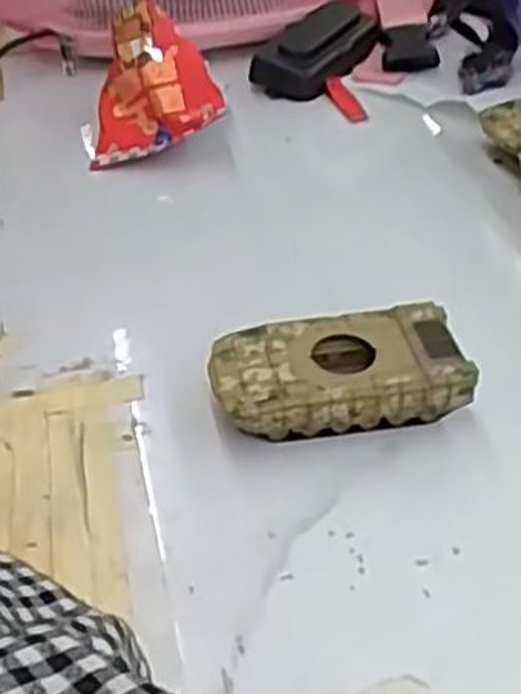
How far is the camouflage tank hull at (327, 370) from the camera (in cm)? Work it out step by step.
Edge pixels: (214, 398), (473, 362)
Real size ≈ 10.4 cm
Apparent size = √((473 - 214)² + (398 - 362)²) = 261 px
Focal length ≈ 960 px
Depth = focal length × real size / apparent size = 960 × 10.4 / 261 = 38.3 cm
